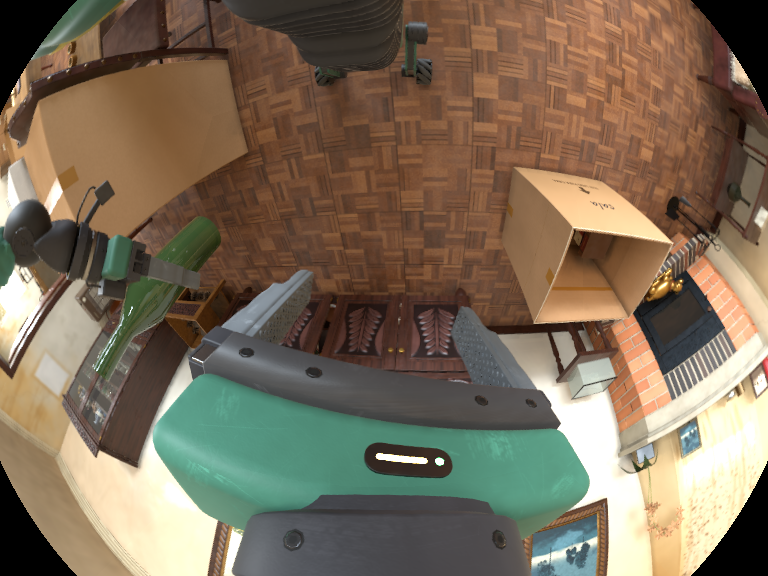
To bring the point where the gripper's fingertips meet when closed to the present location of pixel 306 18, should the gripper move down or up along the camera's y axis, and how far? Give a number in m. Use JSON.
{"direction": "up", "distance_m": 0.465}

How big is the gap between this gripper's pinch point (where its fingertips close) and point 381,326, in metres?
1.21

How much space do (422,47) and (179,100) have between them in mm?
1009

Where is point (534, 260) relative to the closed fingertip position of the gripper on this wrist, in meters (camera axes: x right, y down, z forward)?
(0.603, -0.122, 0.707)

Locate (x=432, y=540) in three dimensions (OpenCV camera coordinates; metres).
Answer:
(0.007, 0.035, 0.022)

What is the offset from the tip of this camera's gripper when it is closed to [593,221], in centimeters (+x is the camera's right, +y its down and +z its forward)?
(69.3, -23.2, 43.4)

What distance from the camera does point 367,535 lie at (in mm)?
23

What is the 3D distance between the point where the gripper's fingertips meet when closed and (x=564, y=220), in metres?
0.76

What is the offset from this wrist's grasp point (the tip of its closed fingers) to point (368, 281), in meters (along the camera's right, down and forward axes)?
(-0.102, -0.054, 1.469)

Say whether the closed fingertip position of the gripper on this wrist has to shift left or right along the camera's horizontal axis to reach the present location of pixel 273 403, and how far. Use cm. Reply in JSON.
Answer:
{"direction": "left", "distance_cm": 2.6}

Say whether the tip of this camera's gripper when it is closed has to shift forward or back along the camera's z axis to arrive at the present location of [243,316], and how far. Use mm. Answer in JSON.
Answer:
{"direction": "back", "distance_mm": 87}

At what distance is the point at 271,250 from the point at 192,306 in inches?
32.73

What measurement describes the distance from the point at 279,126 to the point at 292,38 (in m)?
0.75

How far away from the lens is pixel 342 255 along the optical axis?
152.9 centimetres

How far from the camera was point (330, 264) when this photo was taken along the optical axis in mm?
1588

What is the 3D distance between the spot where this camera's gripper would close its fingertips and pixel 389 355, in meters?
1.10

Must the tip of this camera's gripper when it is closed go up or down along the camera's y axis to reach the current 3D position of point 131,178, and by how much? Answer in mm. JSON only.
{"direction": "up", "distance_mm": 367}

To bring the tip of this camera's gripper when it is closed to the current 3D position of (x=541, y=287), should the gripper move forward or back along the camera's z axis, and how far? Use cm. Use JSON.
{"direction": "forward", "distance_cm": 64.7}

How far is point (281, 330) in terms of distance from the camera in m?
0.12

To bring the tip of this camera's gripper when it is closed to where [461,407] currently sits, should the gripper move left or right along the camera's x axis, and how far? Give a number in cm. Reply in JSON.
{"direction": "right", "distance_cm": 2.1}
